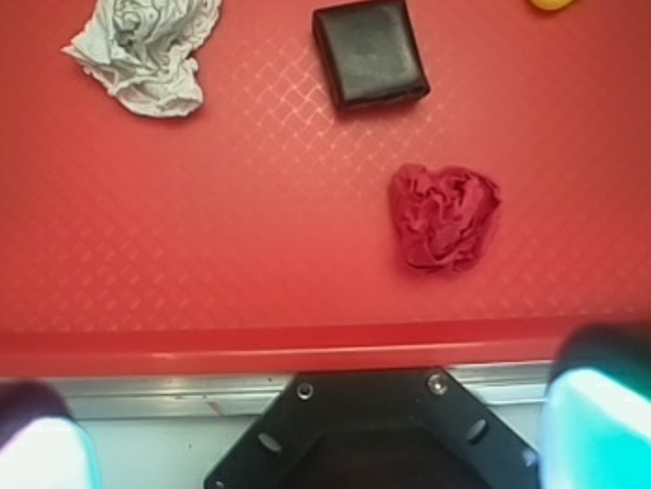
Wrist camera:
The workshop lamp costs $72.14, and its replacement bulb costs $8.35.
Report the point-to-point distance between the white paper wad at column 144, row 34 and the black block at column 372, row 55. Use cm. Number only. 9.9
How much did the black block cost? Can't tell from the photo
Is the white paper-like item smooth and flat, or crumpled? The white item is crumpled.
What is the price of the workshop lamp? The workshop lamp costs $72.14.
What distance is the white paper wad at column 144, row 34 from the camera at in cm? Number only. 25.9
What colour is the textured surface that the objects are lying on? Red
